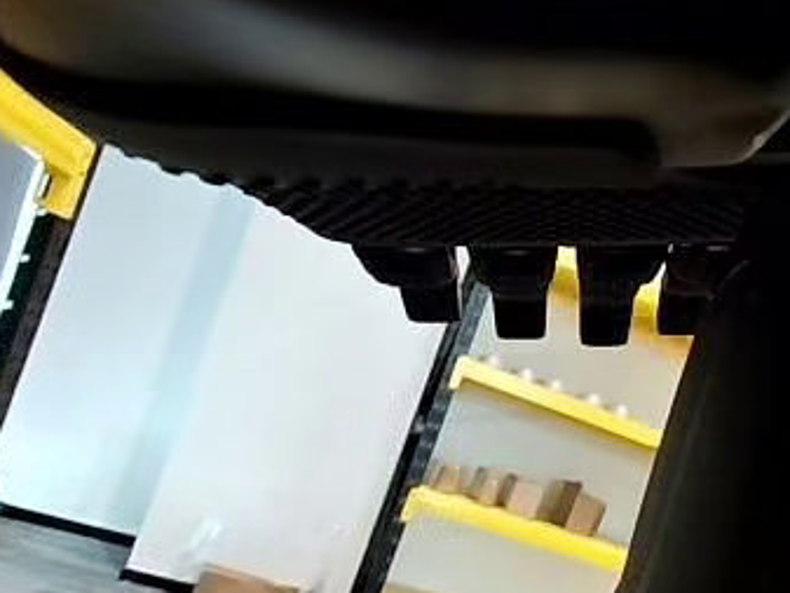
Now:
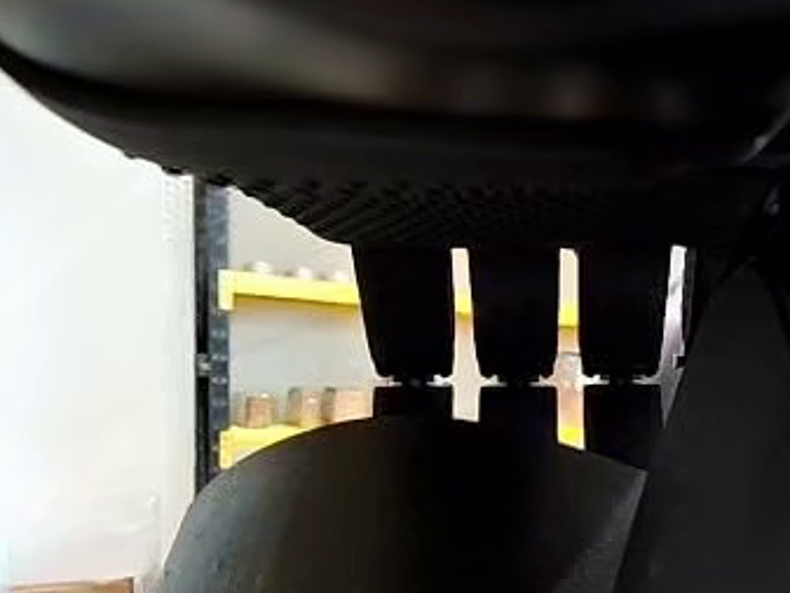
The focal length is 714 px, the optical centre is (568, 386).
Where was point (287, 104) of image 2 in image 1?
on the gripper
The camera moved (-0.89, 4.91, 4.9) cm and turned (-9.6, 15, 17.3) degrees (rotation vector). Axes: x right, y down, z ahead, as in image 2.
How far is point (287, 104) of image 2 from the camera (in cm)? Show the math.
In image 1: it moves with the camera, so can't triangulate
Depth ≈ 7.5 cm
